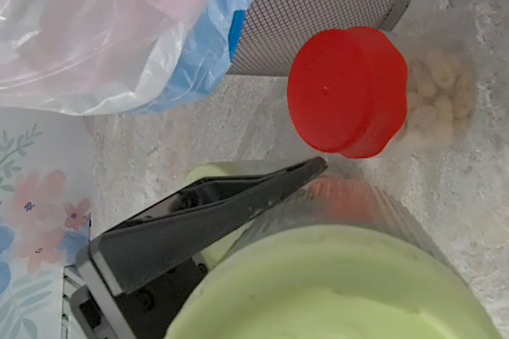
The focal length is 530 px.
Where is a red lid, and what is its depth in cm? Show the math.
Pixel: (347, 77)
Edges: (287, 92), (405, 92)
Apparent span = 405 - 287 = 118 px
Actual span ~ 7.1 cm
Depth = focal length * actual span / apparent span = 530 * 7.1 / 118 = 31.9 cm
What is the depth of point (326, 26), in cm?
35.7
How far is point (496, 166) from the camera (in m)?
0.370
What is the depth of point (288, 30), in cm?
33.3
